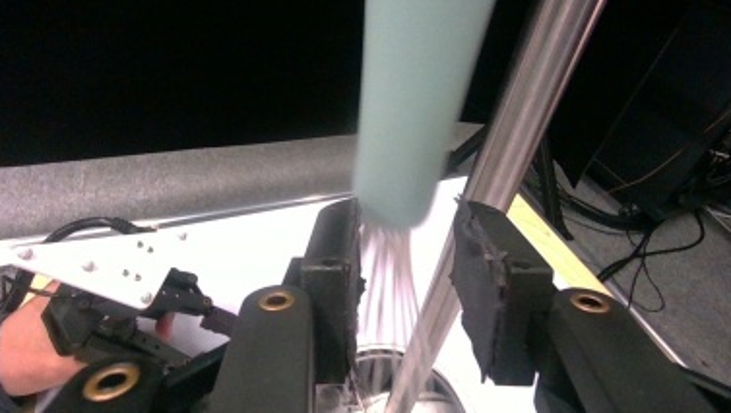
Operator: What's the range from the camera to point (159,260) in centimetres? Leave out the unit.
Robot: 26.0
Operator: What's the range from the camera to point (543,344) in centimetres? Leave out the unit.
Robot: 6.9
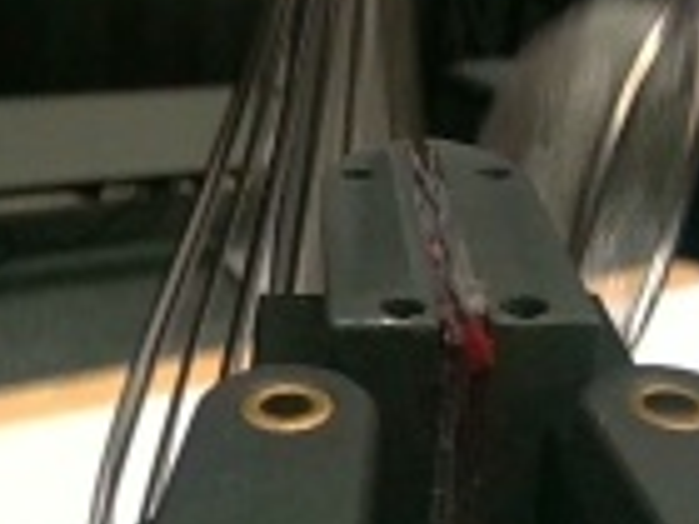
Operator: What's the range from the camera to point (456,451) in centimetres? Leave out the unit.
Robot: 8.3
Operator: What's the range from the camera to point (67,436) in centimetres? Leave out the unit.
Robot: 48.4
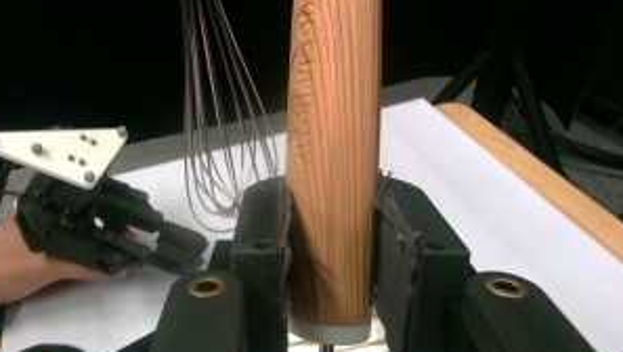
Operator: What's the range from the camera to point (403,262) in centimetres? Leave out the unit.
Robot: 8.2
Operator: What's the range from the camera to point (468,344) in centimetres? Leave out the unit.
Robot: 7.1
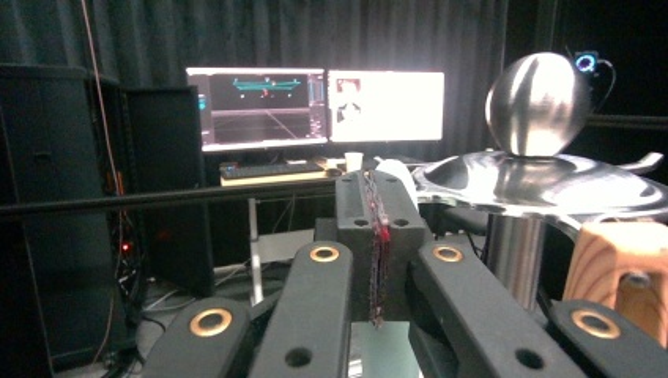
Operator: What's the range from the camera to point (267,178) in centimetres? Leave out the unit.
Robot: 134.8
Operator: What's the range from the camera to point (54,317) in centimetres? Leave out the unit.
Robot: 124.4
